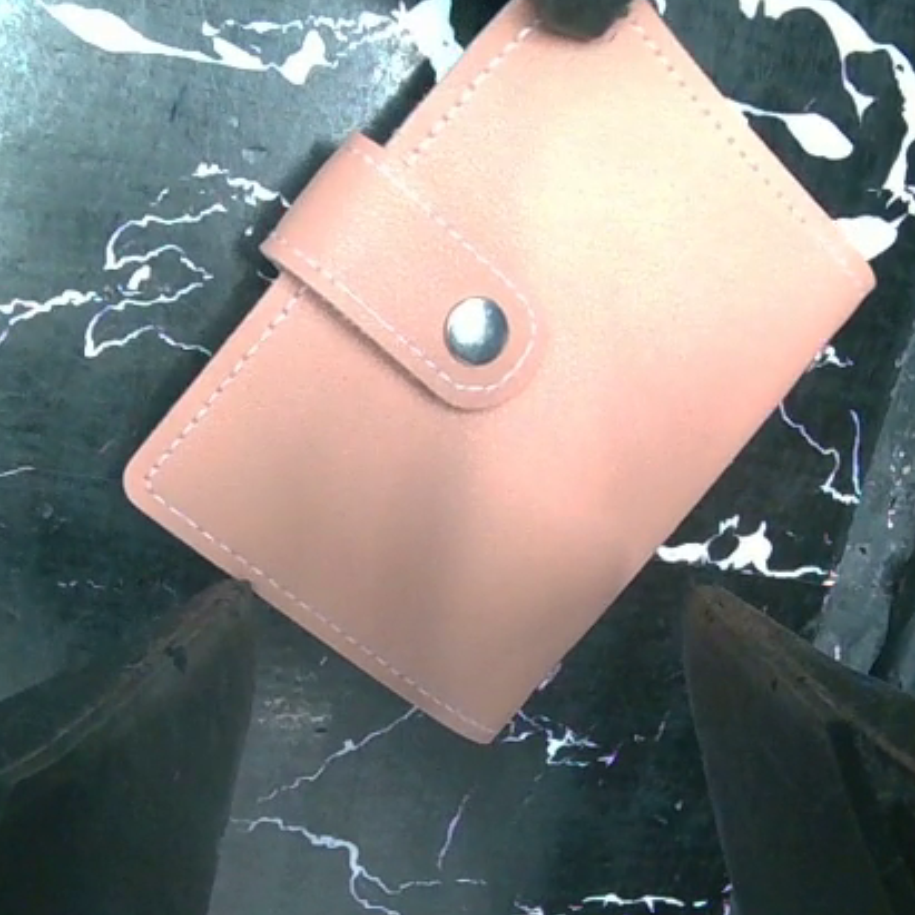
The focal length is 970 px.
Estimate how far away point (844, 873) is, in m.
0.087
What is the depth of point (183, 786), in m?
0.116
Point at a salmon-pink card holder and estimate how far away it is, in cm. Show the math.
Position in the image: (559, 297)
Opposite edges: (284, 609), (713, 86)
Apparent span = sqrt((713 - 284)^2 + (609 - 86)^2) = 676 px
Physical span: about 10.3 cm
Distance from the camera = focal length * physical span / apparent span = 970 * 10.3 / 676 = 14.8 cm
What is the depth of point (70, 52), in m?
0.130
